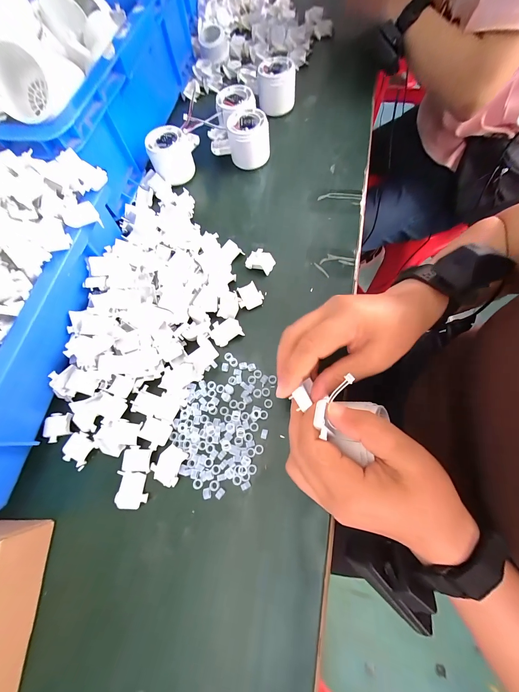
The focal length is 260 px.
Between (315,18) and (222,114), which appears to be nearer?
(222,114)

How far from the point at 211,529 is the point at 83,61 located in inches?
23.15

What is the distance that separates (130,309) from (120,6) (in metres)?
0.521

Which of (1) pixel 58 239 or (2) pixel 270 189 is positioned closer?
(1) pixel 58 239

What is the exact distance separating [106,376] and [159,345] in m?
0.063

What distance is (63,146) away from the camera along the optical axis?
27.4cm

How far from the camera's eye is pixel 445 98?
497 mm

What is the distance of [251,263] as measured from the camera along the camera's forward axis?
0.325 m

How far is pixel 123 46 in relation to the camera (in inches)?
12.24

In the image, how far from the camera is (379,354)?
0.209 metres

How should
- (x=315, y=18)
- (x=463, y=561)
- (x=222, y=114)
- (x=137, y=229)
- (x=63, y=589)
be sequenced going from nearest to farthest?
(x=463, y=561), (x=63, y=589), (x=137, y=229), (x=222, y=114), (x=315, y=18)

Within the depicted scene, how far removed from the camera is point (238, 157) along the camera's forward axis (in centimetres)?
38.1

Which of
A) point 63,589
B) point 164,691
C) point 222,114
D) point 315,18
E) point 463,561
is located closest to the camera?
point 463,561

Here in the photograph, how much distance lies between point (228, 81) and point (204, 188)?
0.900ft

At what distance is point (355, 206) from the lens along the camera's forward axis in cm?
35.1

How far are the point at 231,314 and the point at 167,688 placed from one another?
1.056 ft

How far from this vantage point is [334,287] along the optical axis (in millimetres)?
308

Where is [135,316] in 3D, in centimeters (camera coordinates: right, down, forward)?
(-14.0, -3.3, 29.3)

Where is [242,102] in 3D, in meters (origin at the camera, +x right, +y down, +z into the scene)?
(-0.024, -0.346, 0.369)

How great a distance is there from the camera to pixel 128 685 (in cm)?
20.3

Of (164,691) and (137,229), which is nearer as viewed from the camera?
(164,691)

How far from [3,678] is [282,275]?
42.2cm

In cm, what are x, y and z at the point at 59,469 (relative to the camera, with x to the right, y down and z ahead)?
(-20.3, 12.5, 26.5)
